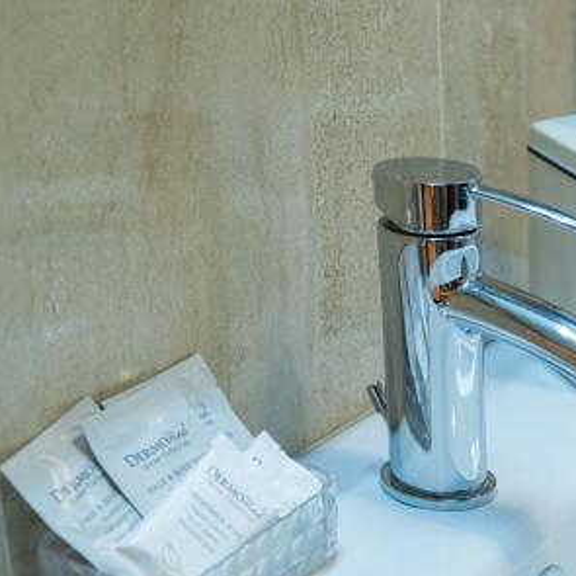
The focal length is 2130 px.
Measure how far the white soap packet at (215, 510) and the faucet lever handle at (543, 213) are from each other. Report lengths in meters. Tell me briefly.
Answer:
roughly 0.183m
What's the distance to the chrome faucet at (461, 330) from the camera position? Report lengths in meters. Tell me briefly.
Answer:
Close to 0.924m.
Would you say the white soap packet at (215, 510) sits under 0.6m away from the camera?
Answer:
no
